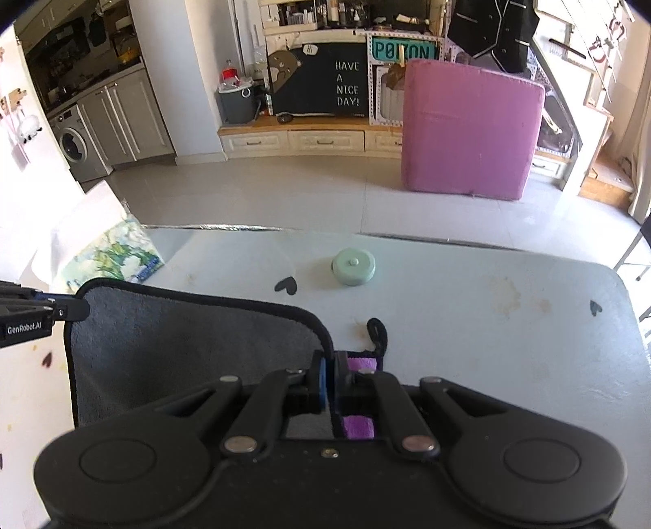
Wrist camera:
Question: I want to know how far the small green round case near (x=353, y=267) is from the camera. (in cm) Use a full sentence.
Answer: The camera's distance to the small green round case near (x=353, y=267) comes out to 35.0 cm.

Question: I want to know how far the spot at pixel (x=255, y=282) is from the camera. (in cm) Use a full sentence.
Answer: The camera's distance to the spot at pixel (x=255, y=282) comes out to 36.1 cm.

Question: I want to know how far the spot at pixel (x=358, y=325) is from the camera. (in cm) Use a full sentence.
Answer: The camera's distance to the spot at pixel (x=358, y=325) comes out to 31.8 cm.

Question: I want to know how far the spot at pixel (x=506, y=231) is from the camera. (in cm) Use a full sentence.
Answer: The camera's distance to the spot at pixel (x=506, y=231) comes out to 140.2 cm.

Question: I want to know how far the spot at pixel (x=313, y=258) is from the camera. (in cm) Use a full sentence.
Answer: The camera's distance to the spot at pixel (x=313, y=258) comes out to 37.8 cm.

Question: I want to know how far the spot at pixel (x=356, y=449) is from the camera. (in cm) Use a full sentence.
Answer: The camera's distance to the spot at pixel (x=356, y=449) comes out to 5.5 cm.

